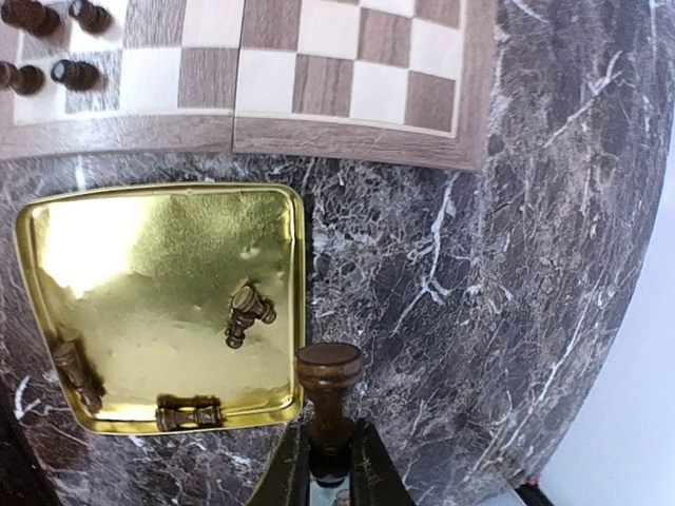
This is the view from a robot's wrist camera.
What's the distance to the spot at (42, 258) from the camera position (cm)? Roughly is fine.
It's 17 cm away.

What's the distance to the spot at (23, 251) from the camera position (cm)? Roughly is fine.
It's 16 cm away.

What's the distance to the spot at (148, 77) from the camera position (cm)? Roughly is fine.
It's 14 cm away.

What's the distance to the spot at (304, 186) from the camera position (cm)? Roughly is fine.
It's 21 cm away.

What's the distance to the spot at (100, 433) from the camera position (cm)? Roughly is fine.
It's 23 cm away.

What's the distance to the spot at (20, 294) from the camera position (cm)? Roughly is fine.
It's 18 cm away.

